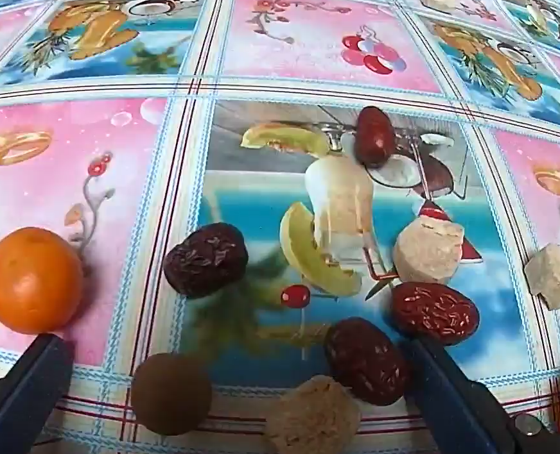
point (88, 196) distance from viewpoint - 13.9 cm
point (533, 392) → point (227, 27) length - 24.7 cm
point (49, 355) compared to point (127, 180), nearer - point (49, 355)
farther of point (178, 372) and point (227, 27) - point (227, 27)
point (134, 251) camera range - 12.8 cm
